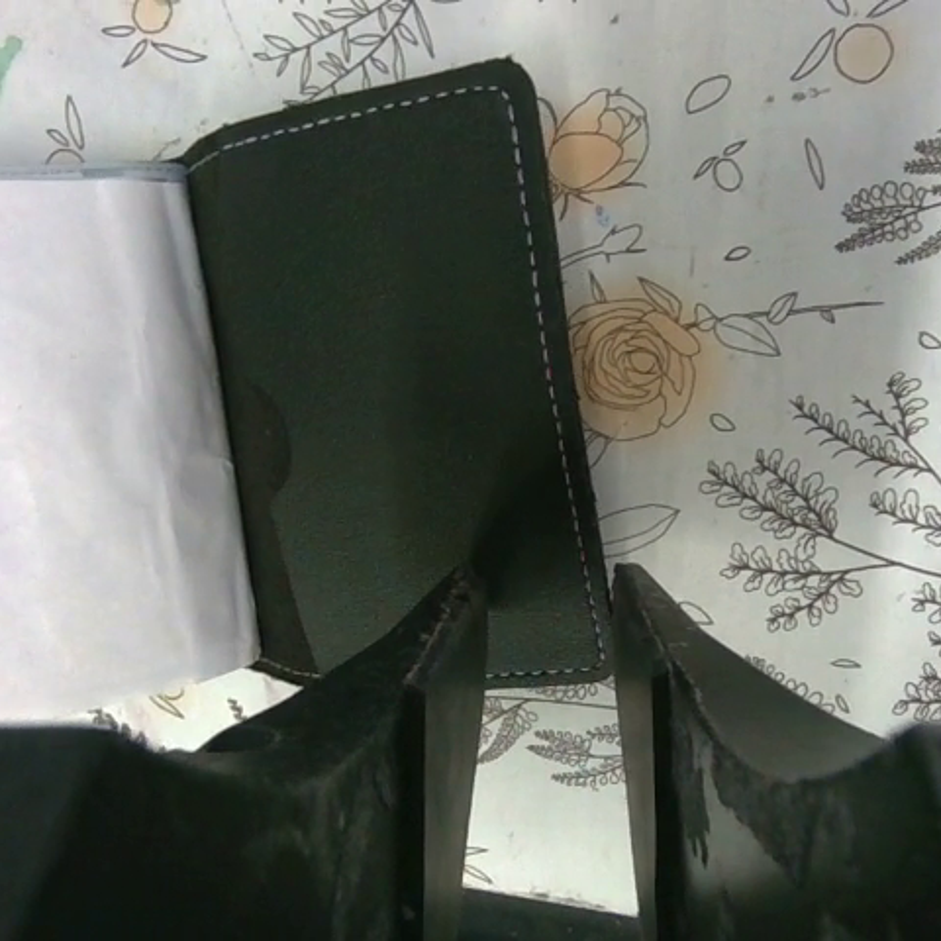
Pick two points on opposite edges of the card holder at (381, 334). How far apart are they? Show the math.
Real size ≈ 6.8 cm
Edges: (226, 418), (572, 367)
Size in the image = √((572 - 226)² + (418 - 367)²) = 350 px
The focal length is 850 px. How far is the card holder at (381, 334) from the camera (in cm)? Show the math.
Distance = focal length × real size / size in the image = 850 × 6.8 / 350 = 16.5 cm
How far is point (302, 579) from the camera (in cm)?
16.8
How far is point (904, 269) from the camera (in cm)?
14.3
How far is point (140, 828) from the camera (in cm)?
3.4
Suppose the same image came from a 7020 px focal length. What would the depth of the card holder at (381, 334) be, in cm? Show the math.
Distance = focal length × real size / size in the image = 7020 × 6.8 / 350 = 136.4 cm
